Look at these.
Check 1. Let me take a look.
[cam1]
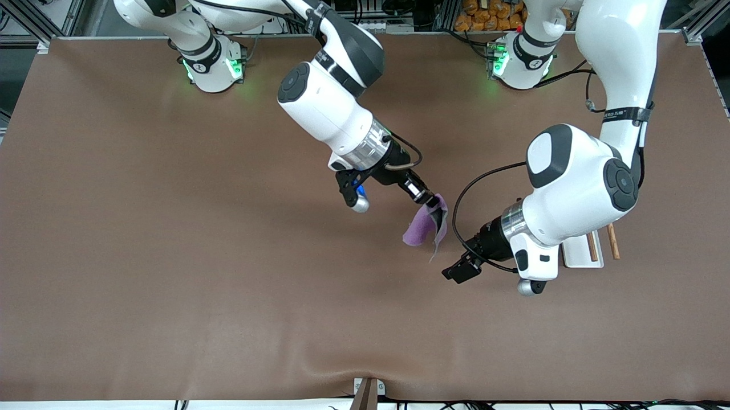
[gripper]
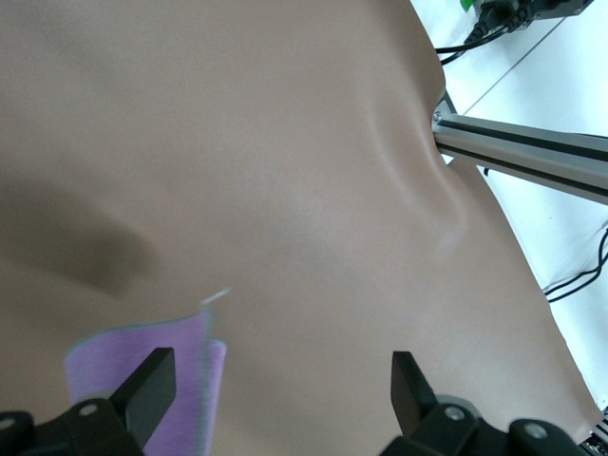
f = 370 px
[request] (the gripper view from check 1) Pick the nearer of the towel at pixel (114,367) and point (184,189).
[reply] towel at pixel (114,367)
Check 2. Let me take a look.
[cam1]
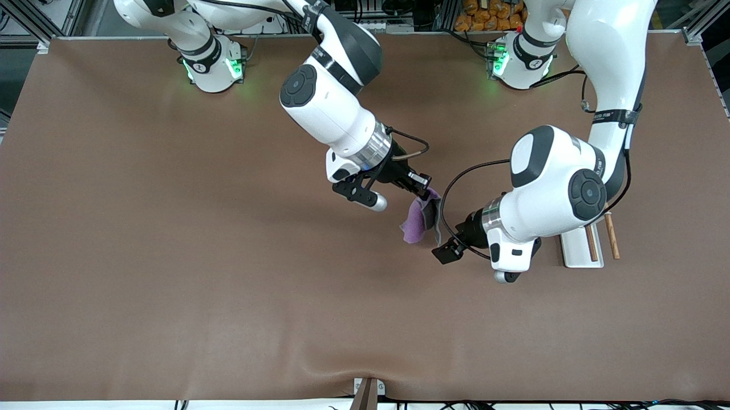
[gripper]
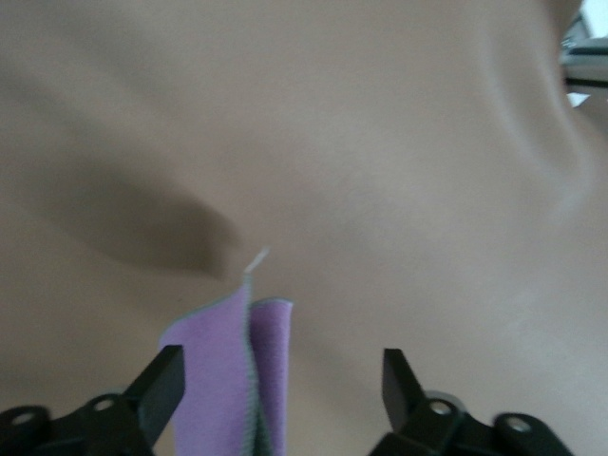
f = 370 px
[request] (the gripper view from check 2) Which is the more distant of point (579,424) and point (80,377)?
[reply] point (579,424)
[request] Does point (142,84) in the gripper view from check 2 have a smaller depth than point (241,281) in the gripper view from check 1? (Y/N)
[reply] Y.
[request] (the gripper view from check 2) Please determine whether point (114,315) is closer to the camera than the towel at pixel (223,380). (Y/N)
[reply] N.
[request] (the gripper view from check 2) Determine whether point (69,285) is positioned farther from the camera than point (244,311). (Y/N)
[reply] Y.
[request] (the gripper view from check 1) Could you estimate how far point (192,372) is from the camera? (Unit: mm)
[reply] 225
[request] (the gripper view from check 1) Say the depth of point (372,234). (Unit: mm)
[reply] 500
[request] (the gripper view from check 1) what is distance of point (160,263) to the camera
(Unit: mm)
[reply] 405
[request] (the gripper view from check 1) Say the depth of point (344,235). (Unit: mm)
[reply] 483
